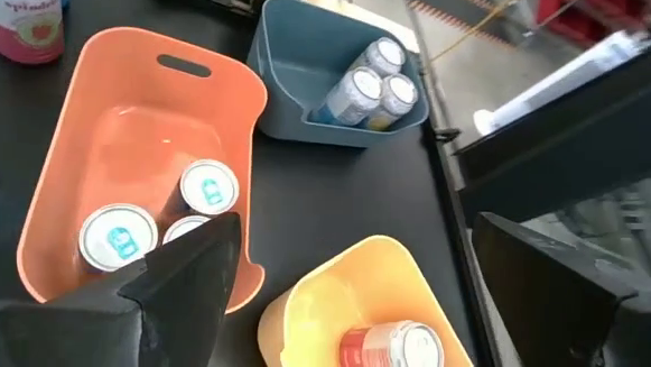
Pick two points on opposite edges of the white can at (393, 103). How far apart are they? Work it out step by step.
Actual size ~ 9.2 cm
Edge pixels: (381, 131), (406, 76)
Size in the image = sqrt((406 - 381)**2 + (131 - 76)**2) = 60 px
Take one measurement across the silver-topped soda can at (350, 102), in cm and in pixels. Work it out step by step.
Actual size ~ 6.2 cm
Edge pixels: (334, 87), (365, 116)
Size in the image = sqrt((365 - 334)**2 + (116 - 87)**2) = 42 px
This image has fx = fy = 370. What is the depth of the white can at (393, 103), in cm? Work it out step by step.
Distance = focal length * actual size / size in the image = 370 * 9.2 / 60 = 56.7 cm
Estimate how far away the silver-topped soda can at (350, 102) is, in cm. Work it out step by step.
Distance = focal length * actual size / size in the image = 370 * 6.2 / 42 = 54.6 cm
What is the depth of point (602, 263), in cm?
7.4
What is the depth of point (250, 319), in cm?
42.1
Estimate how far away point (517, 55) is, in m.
3.420
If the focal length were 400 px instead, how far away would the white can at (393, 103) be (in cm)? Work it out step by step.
Distance = focal length * actual size / size in the image = 400 * 9.2 / 60 = 61.3 cm
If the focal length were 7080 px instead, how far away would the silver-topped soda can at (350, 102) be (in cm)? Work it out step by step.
Distance = focal length * actual size / size in the image = 7080 * 6.2 / 42 = 1045.1 cm
